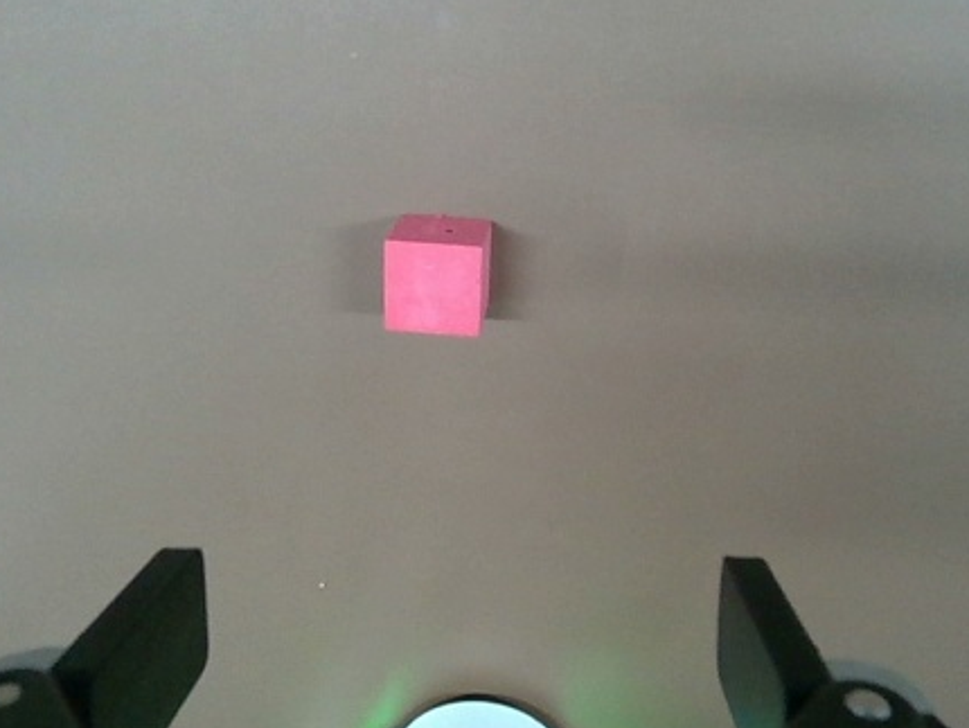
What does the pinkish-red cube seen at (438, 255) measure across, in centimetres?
6.3
